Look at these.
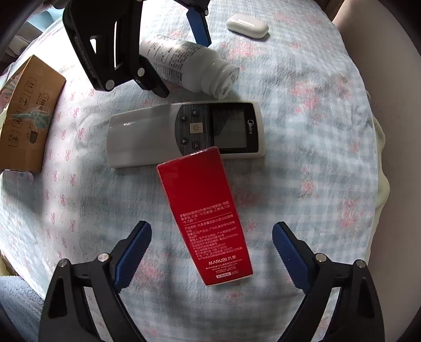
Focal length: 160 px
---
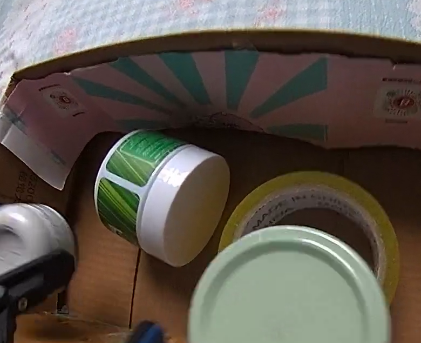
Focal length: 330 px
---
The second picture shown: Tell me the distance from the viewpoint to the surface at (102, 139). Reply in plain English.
Looking through the camera, the surface at (102, 139) is about 275 millimetres away.
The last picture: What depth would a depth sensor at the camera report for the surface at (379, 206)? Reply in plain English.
The distance from the camera to the surface at (379, 206) is 147 millimetres.
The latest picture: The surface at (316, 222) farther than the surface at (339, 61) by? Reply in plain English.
The distance from the camera to the surface at (316, 222) exceeds that to the surface at (339, 61) by 48 millimetres.
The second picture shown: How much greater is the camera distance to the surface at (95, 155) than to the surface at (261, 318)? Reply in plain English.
With the surface at (261, 318) set to zero depth, the surface at (95, 155) sits at 162 millimetres.
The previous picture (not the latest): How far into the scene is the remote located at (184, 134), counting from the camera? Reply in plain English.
The distance from the camera to the remote located at (184, 134) is 132 millimetres.
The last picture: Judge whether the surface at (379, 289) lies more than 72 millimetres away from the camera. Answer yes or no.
yes
